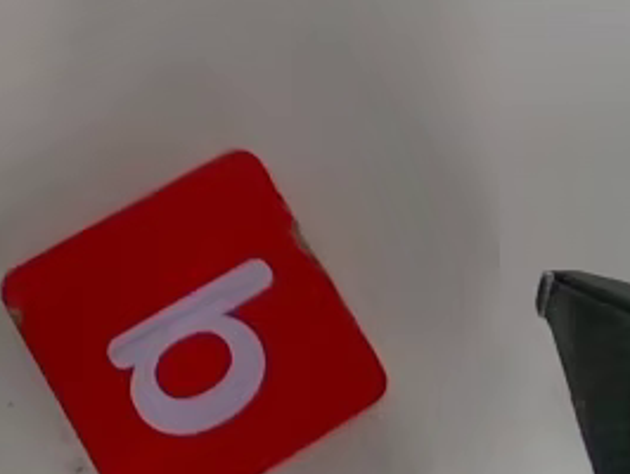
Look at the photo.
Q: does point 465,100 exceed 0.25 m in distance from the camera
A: no
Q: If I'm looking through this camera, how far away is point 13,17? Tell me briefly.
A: 0.114 m, roughly.
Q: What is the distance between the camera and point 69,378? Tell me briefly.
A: Estimated at 0.097 m.
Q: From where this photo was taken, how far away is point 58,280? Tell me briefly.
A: 0.098 m.
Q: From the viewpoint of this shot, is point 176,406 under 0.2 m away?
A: yes
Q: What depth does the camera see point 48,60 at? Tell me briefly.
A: Maybe 0.114 m.
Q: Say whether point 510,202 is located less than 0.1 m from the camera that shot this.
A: no
